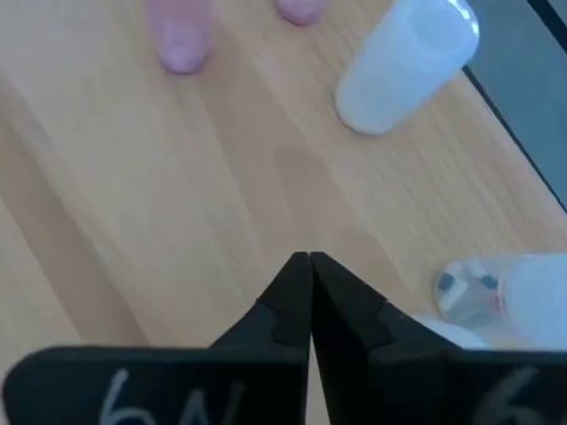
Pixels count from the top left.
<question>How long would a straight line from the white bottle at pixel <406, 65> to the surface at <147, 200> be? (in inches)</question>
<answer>approx. 4.5 in</answer>
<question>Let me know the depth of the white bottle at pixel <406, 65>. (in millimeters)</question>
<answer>approx. 135 mm</answer>
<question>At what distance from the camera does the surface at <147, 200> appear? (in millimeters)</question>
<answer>approx. 159 mm</answer>
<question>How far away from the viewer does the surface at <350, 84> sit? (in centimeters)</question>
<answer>approx. 16.6 cm</answer>
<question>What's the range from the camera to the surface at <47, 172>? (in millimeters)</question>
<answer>approx. 155 mm</answer>
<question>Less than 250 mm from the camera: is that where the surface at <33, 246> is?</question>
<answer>yes</answer>
